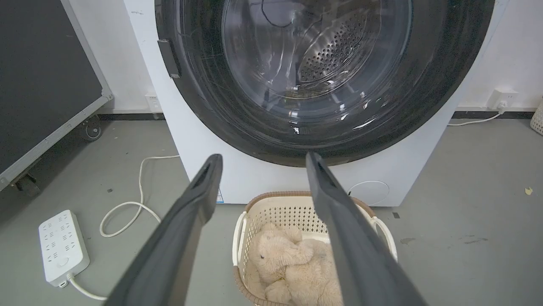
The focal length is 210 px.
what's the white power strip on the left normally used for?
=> It's used to plug several electrical devices into one outlet.
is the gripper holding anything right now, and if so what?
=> No, the gripper is open with nothing held between its fingers.
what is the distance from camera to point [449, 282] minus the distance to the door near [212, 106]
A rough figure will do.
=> Approximately 77 millimeters
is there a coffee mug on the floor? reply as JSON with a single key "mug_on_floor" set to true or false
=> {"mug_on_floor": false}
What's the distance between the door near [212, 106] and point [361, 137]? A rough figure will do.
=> Approximately 290 millimeters
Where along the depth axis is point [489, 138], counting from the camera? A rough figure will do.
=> Approximately 856 millimeters
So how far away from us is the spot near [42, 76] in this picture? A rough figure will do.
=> Approximately 706 millimeters
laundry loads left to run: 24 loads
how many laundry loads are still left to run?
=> There are 24 loads left to run.
